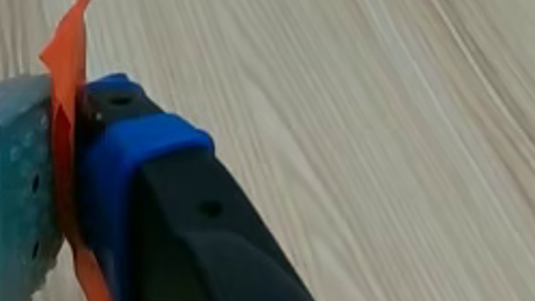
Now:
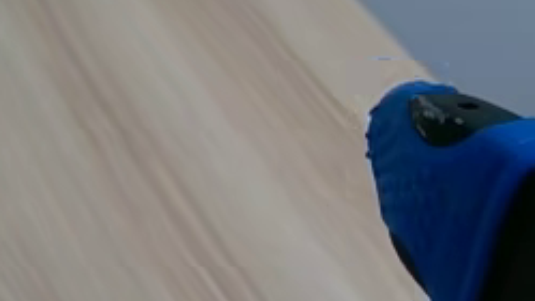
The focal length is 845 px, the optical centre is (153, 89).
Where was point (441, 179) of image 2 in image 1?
on the gripper
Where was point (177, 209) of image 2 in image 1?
out of view
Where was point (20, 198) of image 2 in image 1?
[428, 289]
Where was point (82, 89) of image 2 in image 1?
[507, 118]
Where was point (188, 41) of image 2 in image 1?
out of view
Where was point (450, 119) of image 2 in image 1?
on the gripper
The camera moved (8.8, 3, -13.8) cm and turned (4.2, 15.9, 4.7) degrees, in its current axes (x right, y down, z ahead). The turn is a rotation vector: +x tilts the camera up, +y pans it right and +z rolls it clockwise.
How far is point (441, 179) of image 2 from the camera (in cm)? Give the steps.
Match in image 1: it moves with the camera, so can't triangulate
Depth by eye ≈ 10.0 cm
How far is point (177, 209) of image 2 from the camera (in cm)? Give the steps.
Match in image 1: out of view, so can't triangulate
Depth by eye ≈ 44.8 cm
